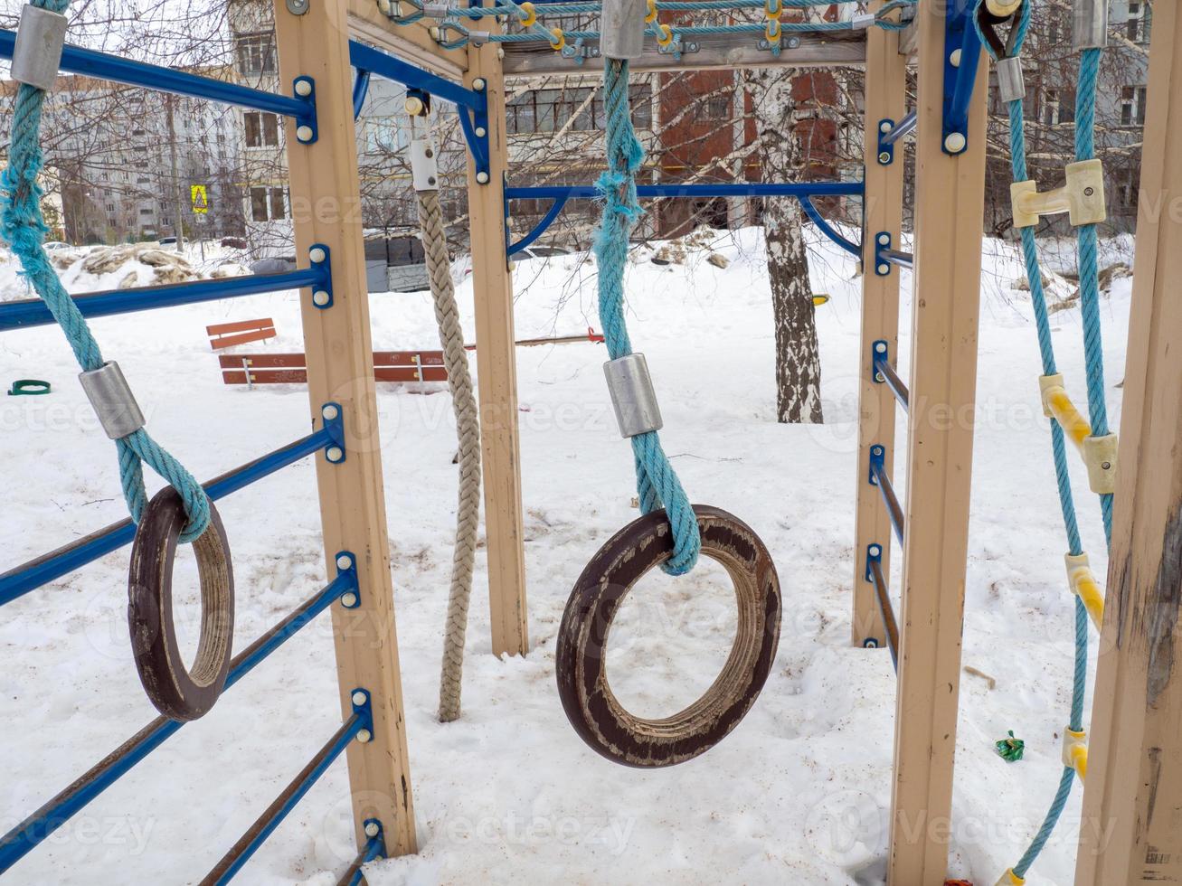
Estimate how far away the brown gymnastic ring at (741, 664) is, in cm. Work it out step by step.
Opposite edges: (660, 510), (660, 767)
Actual span ≈ 27.6 cm
Span in pixels = 767 - 510 = 257 px
Focal length ≈ 910 px
Depth = focal length × actual span / span in pixels = 910 × 27.6 / 257 = 97.7 cm
